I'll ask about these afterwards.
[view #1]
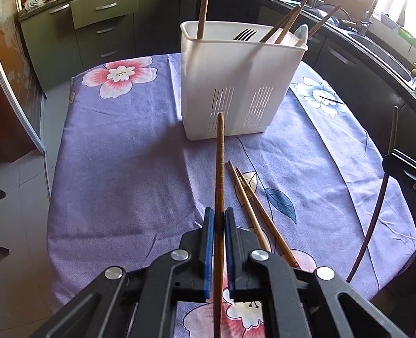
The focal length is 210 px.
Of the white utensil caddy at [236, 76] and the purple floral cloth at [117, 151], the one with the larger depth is the purple floral cloth.
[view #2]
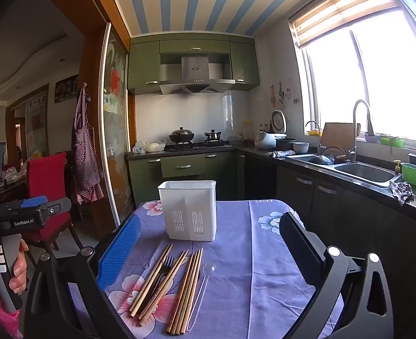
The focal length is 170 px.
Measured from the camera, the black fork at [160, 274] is 31.0 cm away.
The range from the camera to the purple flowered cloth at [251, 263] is 33.5 cm.
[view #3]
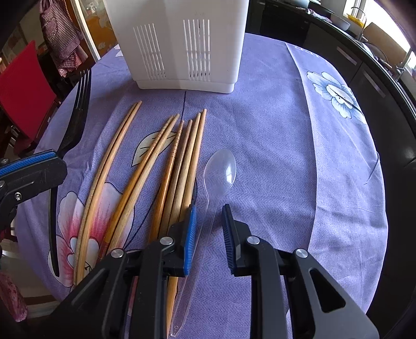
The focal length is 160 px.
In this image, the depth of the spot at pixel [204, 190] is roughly 13.5 cm.
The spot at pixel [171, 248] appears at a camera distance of 7.4 cm.
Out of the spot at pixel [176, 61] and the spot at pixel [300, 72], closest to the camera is the spot at pixel [176, 61].
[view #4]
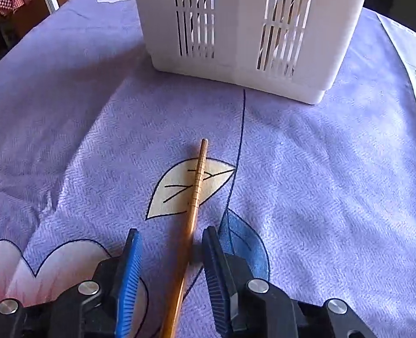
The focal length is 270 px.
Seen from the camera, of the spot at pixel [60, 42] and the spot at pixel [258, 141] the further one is the spot at pixel [60, 42].
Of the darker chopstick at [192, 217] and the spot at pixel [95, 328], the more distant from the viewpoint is the darker chopstick at [192, 217].
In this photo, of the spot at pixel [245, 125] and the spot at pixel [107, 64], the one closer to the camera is the spot at pixel [245, 125].
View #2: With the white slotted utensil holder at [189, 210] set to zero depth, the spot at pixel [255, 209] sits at 18.5 cm.
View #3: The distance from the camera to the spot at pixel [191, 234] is 9.1 cm.
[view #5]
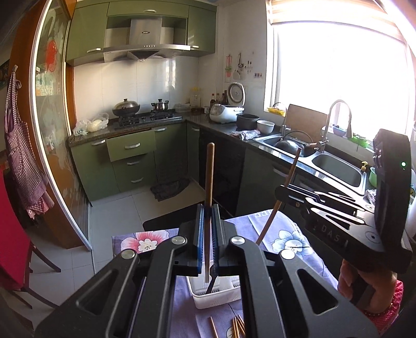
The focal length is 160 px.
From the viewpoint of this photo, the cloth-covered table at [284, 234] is 46.5 cm away.
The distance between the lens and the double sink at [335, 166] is 84.8 cm.
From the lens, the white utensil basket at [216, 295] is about 19.6 cm away.
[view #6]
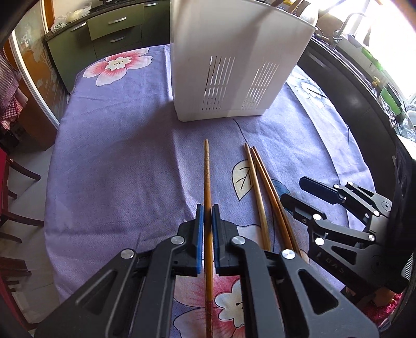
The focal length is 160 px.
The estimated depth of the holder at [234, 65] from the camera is 12.7 cm.
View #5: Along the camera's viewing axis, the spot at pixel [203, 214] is 11.1 cm out.
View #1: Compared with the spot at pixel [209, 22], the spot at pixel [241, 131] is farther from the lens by 10.5 cm.
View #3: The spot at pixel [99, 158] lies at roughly 14.8 cm from the camera.
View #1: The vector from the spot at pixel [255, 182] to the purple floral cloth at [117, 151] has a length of 19.7 cm.
